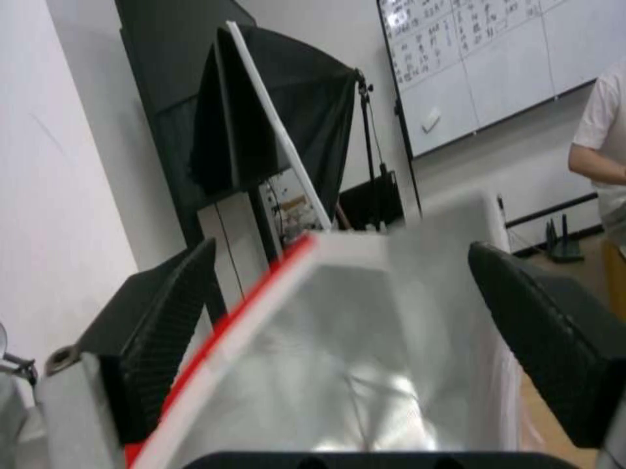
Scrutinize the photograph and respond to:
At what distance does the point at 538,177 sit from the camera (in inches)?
95.72

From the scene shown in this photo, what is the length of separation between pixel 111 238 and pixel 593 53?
270.8 centimetres

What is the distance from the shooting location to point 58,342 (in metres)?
0.89

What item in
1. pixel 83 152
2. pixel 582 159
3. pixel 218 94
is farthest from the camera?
pixel 582 159

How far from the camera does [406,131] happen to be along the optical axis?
2251 mm

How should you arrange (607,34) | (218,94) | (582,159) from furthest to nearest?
1. (607,34)
2. (582,159)
3. (218,94)

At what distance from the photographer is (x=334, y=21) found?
7.806 ft

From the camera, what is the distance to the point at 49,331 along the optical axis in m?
0.89

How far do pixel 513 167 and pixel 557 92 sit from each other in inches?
19.79

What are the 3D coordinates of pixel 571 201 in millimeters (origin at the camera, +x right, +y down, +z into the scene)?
(1930, -209, 2361)

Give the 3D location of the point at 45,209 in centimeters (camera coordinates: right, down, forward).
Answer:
(-71.8, -5.9, 83.9)

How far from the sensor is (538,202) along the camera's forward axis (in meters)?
2.46

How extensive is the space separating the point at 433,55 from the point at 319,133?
1.39 meters

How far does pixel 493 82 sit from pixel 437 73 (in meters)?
0.36

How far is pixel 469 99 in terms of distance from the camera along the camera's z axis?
84.18 inches

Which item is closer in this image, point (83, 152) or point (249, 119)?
point (83, 152)

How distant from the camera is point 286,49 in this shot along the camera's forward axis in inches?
45.06

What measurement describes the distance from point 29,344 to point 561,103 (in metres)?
3.14

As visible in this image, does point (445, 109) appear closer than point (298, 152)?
No

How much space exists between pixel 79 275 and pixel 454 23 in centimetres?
228.7

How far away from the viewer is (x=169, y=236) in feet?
3.02

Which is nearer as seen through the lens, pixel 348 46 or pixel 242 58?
pixel 242 58

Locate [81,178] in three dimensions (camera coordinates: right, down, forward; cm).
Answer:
(-59.9, -11.6, 80.5)
